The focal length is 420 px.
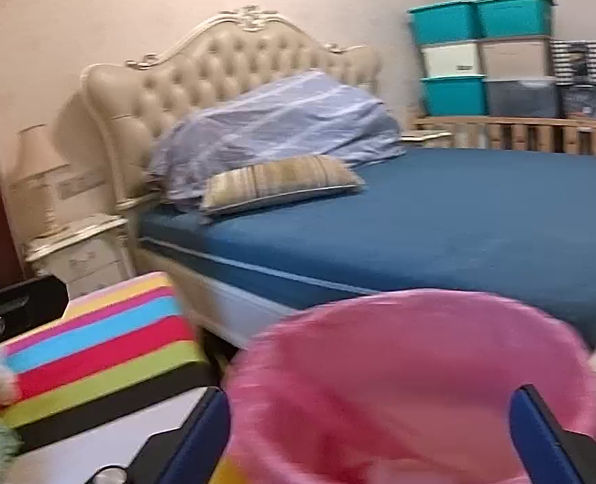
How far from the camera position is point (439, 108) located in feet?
10.74

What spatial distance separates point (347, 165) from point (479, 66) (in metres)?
1.76

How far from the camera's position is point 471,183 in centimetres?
138.1

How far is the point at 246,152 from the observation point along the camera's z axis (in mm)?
1795

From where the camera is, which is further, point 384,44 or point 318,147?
point 384,44

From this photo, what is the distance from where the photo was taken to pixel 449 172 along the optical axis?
1.61 meters

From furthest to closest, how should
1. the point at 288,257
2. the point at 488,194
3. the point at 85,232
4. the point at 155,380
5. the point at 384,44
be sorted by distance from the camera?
the point at 384,44, the point at 85,232, the point at 488,194, the point at 288,257, the point at 155,380

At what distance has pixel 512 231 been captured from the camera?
0.87m

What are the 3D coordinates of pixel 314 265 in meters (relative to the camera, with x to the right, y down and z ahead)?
(0.038, 0.054, 0.990)

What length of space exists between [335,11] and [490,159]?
1.78m

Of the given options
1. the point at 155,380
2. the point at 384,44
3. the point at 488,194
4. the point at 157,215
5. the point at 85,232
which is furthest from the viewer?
the point at 384,44

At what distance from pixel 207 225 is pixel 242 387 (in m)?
1.23

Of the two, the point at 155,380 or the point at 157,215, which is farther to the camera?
the point at 157,215

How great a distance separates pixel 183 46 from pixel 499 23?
87.12 inches

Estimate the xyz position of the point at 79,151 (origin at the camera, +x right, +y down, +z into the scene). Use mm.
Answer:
(-1105, -465, 1884)

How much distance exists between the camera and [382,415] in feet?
1.20

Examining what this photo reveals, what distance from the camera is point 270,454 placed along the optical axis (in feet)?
0.65

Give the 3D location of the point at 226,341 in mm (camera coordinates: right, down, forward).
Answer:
(-271, 360, 1525)

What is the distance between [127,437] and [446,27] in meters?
3.51

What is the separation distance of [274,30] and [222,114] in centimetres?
94.7

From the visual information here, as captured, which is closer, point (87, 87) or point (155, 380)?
point (155, 380)

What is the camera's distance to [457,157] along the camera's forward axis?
1.95 meters

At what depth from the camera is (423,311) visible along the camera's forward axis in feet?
1.14
